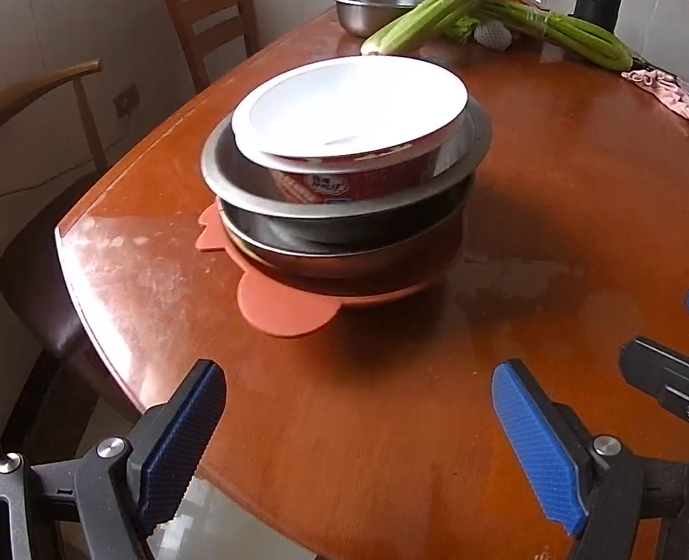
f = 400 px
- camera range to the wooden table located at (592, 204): 10.7 inches
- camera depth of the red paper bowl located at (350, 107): 7.2 inches
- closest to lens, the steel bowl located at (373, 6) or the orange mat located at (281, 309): The orange mat
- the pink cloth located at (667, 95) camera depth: 19.0 inches
